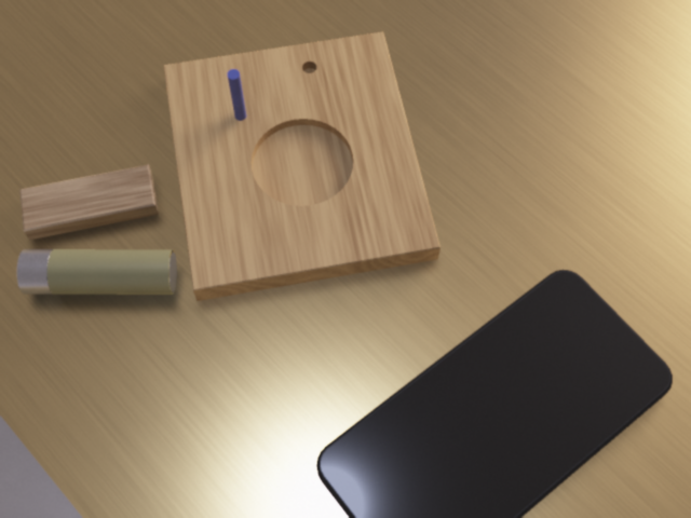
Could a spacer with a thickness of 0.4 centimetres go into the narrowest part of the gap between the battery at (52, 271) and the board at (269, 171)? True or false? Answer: True.
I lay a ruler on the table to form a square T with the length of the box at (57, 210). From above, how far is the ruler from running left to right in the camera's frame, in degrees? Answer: 77°.
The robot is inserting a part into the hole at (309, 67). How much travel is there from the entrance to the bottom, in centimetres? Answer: 0.6 centimetres.
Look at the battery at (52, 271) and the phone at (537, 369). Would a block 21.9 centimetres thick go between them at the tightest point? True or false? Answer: False.
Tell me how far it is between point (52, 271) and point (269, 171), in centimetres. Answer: 11.5 centimetres.
